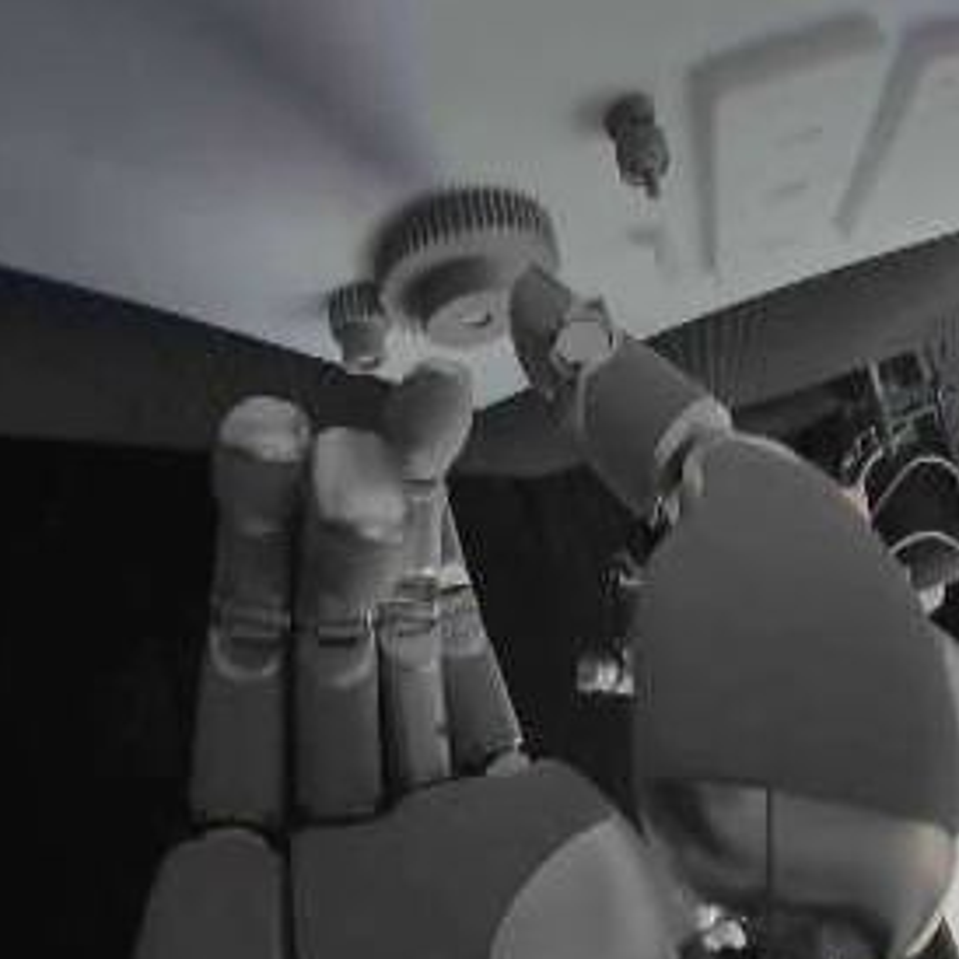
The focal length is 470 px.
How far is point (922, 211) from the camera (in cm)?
16.2
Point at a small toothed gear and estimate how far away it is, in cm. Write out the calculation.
Position in the image: (453, 260)
Edge pixels: (414, 324), (512, 191)
Size in pixels = sqrt((512 - 414)**2 + (324 - 191)**2) = 165 px
Real size ~ 4.4 cm
Depth = focal length * real size / size in pixels = 470 * 4.4 / 165 = 12.5 cm
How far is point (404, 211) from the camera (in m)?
0.123
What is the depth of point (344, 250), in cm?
13.0
